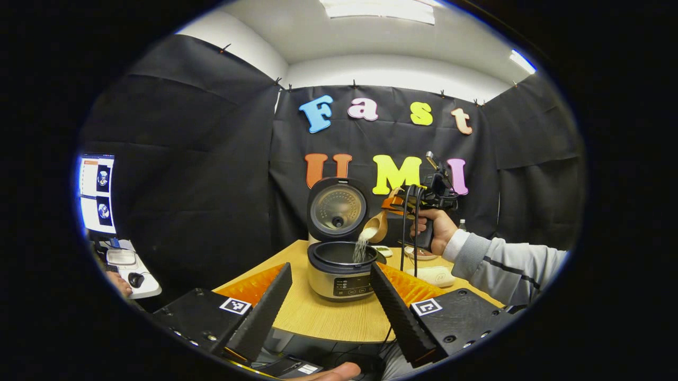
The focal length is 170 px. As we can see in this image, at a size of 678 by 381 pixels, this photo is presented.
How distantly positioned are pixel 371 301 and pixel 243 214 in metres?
0.896

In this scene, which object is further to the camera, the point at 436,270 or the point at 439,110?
the point at 439,110

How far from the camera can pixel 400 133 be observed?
1.101m

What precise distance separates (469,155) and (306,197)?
1.278 meters

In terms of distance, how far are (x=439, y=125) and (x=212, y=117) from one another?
1.557 m

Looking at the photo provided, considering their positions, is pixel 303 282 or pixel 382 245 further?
pixel 382 245

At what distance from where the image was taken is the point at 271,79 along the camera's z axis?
1003 millimetres

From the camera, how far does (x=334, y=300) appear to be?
37.7cm

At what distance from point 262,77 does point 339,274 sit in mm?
1469

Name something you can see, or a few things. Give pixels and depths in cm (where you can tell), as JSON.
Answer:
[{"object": "wooden spoon", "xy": [378, 223]}, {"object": "open rice cooker", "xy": [341, 264], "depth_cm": 39.7}]

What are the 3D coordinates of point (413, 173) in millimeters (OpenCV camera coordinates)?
(516, -139, 1070)

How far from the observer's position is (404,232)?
33.8 cm

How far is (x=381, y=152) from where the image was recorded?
110.7 centimetres

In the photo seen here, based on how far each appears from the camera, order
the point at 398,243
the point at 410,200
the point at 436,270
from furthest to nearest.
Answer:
the point at 398,243 → the point at 436,270 → the point at 410,200

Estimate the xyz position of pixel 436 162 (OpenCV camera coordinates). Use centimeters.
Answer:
(26.2, -8.9, 39.4)

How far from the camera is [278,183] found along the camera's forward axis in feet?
3.681

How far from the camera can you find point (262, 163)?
1.066 meters

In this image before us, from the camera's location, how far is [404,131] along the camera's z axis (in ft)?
3.600
